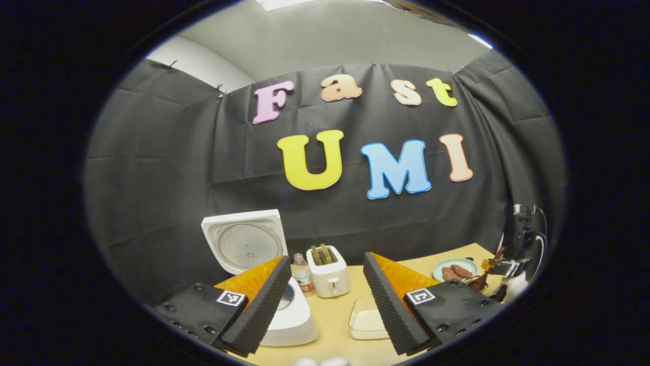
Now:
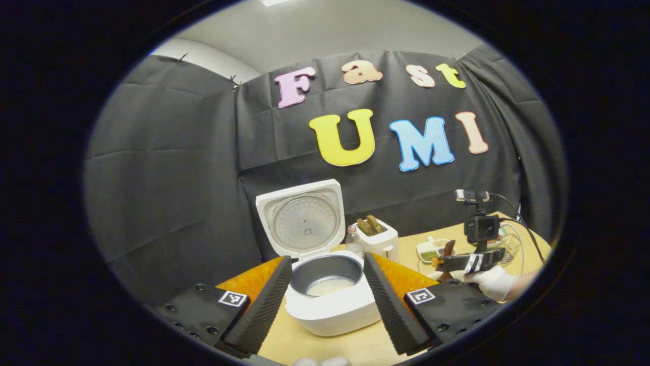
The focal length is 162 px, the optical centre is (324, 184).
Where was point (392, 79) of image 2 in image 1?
[373, 95]
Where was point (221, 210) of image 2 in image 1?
[191, 220]
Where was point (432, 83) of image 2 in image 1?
[418, 101]
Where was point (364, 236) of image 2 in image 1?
[312, 264]
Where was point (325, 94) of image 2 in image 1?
[298, 112]
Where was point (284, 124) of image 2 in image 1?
[255, 141]
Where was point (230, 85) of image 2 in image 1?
[215, 94]
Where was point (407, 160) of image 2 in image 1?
[376, 188]
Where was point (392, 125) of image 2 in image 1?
[364, 148]
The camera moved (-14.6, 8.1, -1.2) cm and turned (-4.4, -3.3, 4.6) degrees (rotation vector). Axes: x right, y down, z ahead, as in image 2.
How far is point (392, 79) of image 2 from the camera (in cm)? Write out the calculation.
Match in image 1: (373, 95)
Lens distortion: too large to triangulate
Estimated depth ≈ 74.7 cm
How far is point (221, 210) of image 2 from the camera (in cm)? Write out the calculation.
Match in image 1: (191, 220)
Lens distortion: too large to triangulate
Estimated depth ≈ 75.0 cm
